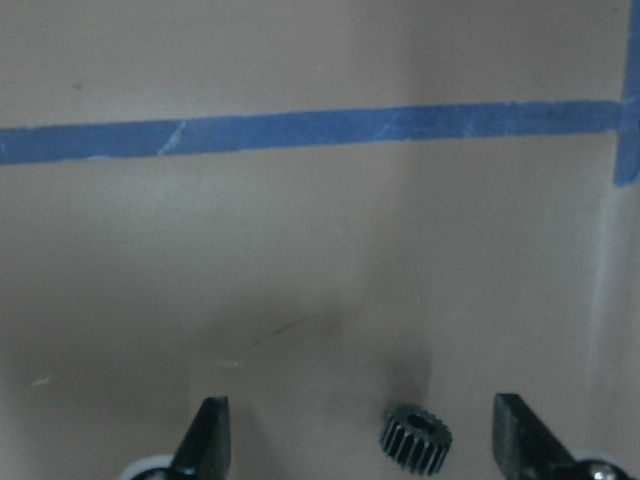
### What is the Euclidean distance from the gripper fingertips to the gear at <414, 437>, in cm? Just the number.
2.1

